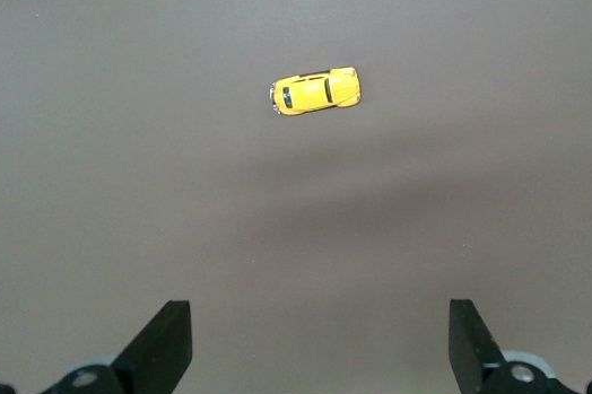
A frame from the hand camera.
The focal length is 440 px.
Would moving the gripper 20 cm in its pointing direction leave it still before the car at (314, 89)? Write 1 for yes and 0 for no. 1
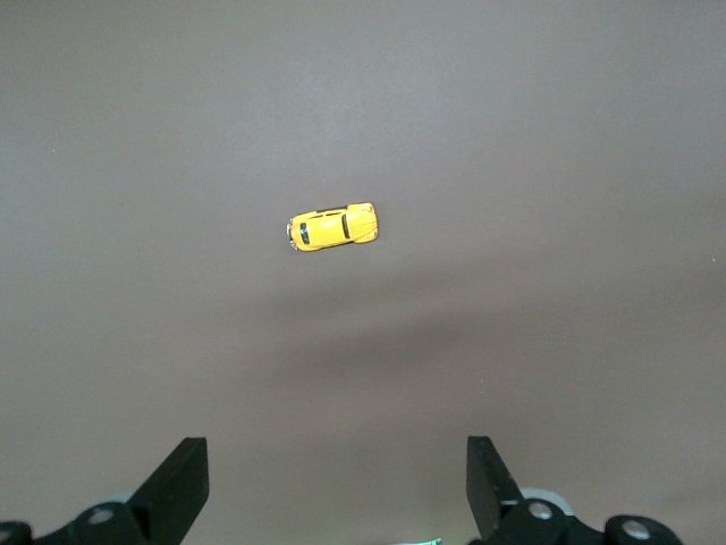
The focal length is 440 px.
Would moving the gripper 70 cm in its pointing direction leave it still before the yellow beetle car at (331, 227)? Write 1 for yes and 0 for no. 0
